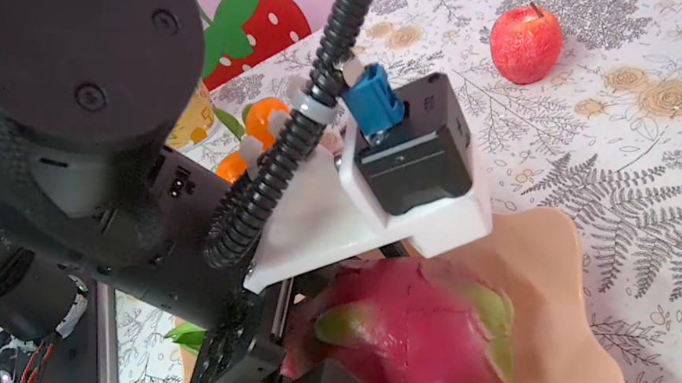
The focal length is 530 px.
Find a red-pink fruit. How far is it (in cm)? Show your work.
Location: (524, 34)
Endpoints: (491, 53), (562, 36)
Apparent size = √((562 - 491)² + (53 - 36)²) = 73 px
Actual size ≈ 5.6 cm
Distance = focal length · actual size / apparent size = 530 · 5.6 / 73 = 40.7 cm
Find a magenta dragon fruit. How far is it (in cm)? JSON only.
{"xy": [409, 320], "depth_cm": 20.8}
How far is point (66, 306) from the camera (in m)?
0.439
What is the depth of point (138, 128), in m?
0.119
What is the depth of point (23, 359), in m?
0.438
